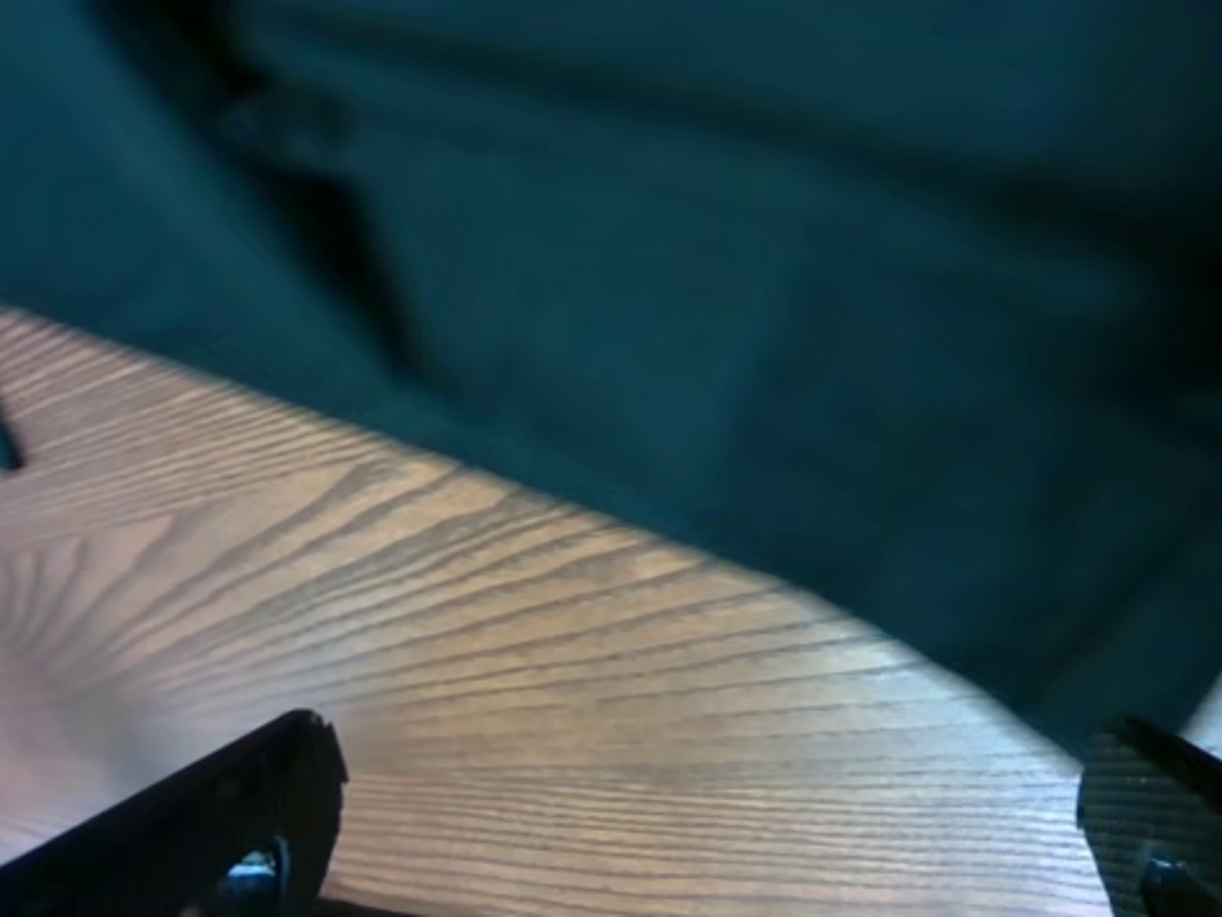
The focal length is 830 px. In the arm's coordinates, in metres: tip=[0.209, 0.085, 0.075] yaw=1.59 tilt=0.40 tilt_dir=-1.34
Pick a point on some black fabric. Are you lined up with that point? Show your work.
Black fabric: at (948, 294)
Where the gripper would land: (878, 435)
Gap right in the picture ~ 0.010 m
Gap up in the picture ~ 0.030 m
Picture right, in the arm's axes = (cos(yaw), sin(yaw)) = (cos(1.59), sin(1.59)) = (-0.019, 1.000)
Picture up, in the arm's axes = (-sin(yaw), cos(yaw)) = (-1.000, -0.019)
Move = gap right * picture right + gap up * picture up = 0.010 * (-0.019, 1.000) + 0.030 * (-1.000, -0.019) = (-0.030, 0.009) m
Goal = tip + move = (0.209, 0.085) + (-0.030, 0.009) = (0.179, 0.094) m
Length of the move = sqrt((-0.030)**2 + 0.009**2) = 0.031 m
Lined up (within 0.02 m)? 0.031 >= 0.02, so no
